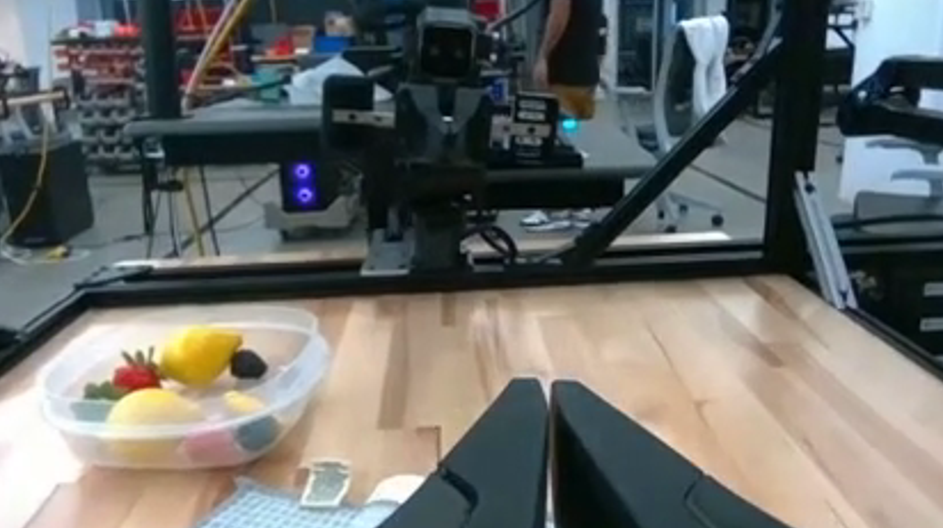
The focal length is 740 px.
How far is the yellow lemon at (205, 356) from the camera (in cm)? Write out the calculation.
True span ≈ 4.4 cm
Endpoints: (167, 342), (227, 365)
Span in pixels = sqrt((227 - 167)^2 + (365 - 342)^2) = 64 px
Depth = focal length * true span / span in pixels = 740 * 4.4 / 64 = 50.9 cm
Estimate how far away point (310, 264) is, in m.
0.829
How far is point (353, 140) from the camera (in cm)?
60.9
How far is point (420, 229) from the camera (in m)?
0.768
